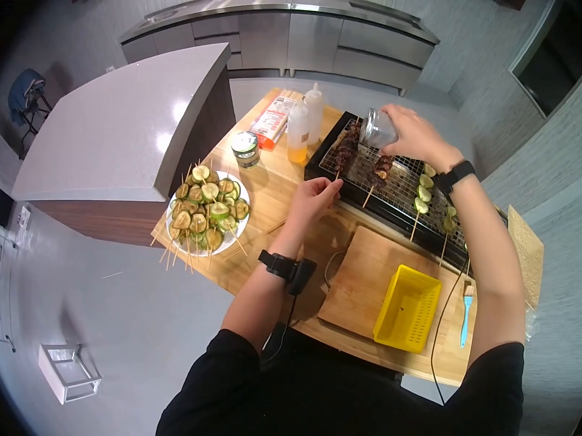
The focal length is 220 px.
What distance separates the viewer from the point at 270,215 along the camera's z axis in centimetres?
50.7

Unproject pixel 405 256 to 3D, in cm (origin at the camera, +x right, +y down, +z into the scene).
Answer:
(25.9, 8.7, 45.7)

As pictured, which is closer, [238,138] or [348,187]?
[348,187]

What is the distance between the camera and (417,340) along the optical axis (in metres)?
0.352

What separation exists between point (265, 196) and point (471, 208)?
1.392 feet

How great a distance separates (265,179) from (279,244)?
0.681 ft

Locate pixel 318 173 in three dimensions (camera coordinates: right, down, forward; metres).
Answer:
(0.060, -0.098, 0.480)

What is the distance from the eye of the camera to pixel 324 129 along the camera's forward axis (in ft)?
2.018

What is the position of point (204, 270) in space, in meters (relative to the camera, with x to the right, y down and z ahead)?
(-0.188, 0.112, 0.451)

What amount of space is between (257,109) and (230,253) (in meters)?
0.441

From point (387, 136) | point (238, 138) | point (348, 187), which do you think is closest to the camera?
point (387, 136)

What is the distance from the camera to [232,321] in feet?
1.149

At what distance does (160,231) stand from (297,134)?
40.3 cm

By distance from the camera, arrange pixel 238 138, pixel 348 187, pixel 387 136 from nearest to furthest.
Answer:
pixel 387 136, pixel 348 187, pixel 238 138

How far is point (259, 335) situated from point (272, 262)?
140 millimetres

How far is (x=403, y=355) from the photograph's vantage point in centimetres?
37.9

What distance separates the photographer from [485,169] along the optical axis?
1414 mm

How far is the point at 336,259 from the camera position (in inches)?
18.38

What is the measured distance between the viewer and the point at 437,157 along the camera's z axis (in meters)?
0.298

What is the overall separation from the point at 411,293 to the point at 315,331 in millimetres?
227

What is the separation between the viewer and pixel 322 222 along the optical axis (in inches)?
19.79

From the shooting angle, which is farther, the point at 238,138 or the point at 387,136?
the point at 238,138
